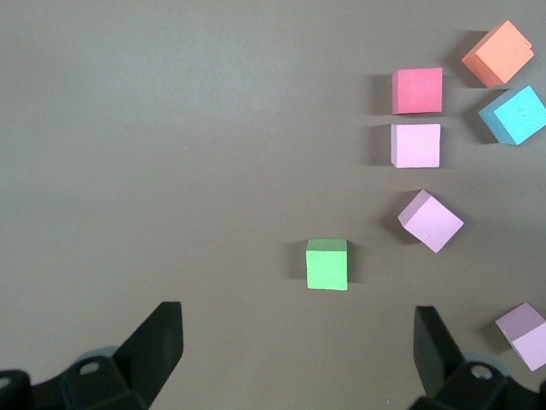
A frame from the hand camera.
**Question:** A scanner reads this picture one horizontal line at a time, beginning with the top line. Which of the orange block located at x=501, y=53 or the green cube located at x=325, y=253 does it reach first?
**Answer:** the orange block

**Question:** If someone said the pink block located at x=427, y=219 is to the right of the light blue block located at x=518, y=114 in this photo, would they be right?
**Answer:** no

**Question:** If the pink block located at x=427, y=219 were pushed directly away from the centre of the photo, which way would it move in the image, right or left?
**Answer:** right

